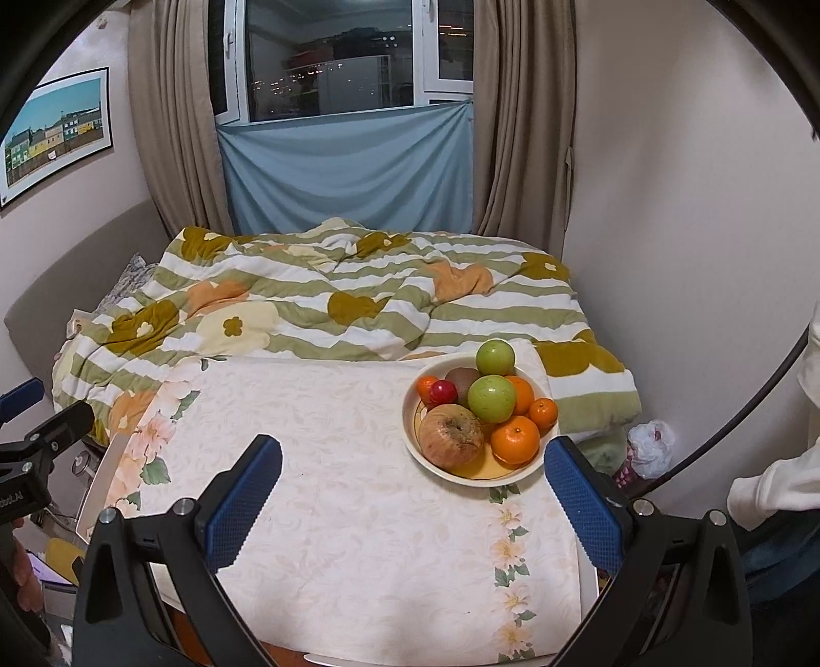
**Given that the bowl at (x=410, y=426) won't move, must the white plastic bag at (x=648, y=446) go left or right to reach it?
A. right B. left**
B

**Would the gripper, opening to 5 cm, be wide enough for the blotchy red apple at (x=451, y=434)?
A. No B. Yes**
A

**If you use the small red fruit at (x=443, y=392) as a reference, is the white plastic bag at (x=648, y=446) on the left or the right in the photo?
A. right B. left**
A

**Which horizontal direction does the white plastic bag at (x=648, y=446) take toward the blotchy red apple at (x=451, y=434) in this image, right or left?
A. left B. right**
A

**to bring the bowl at (x=410, y=426) to the white plastic bag at (x=648, y=446), closer to camera or farther from camera?
A. farther B. closer**
A

**Imagine the robot picked up the white plastic bag at (x=648, y=446) and placed it at the small red fruit at (x=443, y=392). Would it have moved the object closer to the camera or farther from the camera?
A. closer B. farther**
A

